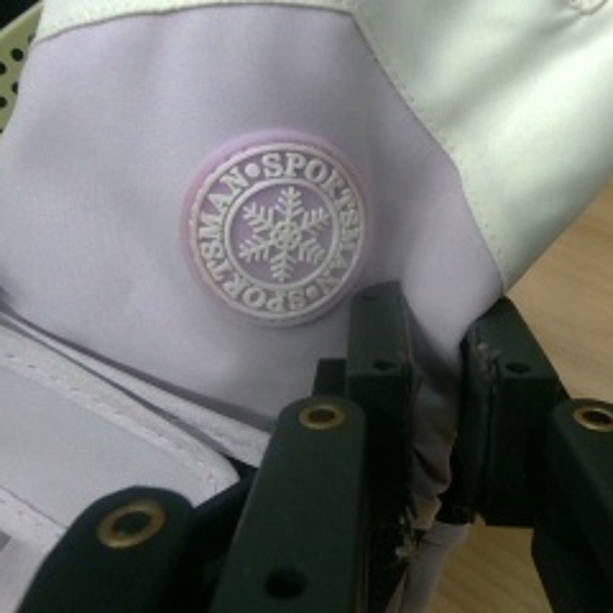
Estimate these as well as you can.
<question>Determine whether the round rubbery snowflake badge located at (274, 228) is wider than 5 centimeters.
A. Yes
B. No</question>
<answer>B</answer>
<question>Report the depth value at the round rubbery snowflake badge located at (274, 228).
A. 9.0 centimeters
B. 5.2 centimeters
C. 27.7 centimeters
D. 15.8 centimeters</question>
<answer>A</answer>
